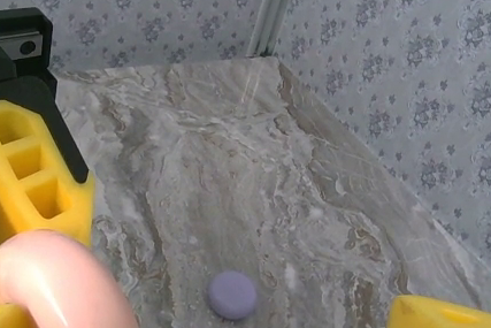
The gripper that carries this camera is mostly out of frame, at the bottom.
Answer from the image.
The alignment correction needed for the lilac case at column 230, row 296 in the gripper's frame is 1.0 inches to the right and 9.8 inches down.
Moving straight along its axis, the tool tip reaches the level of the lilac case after 10.4 inches.
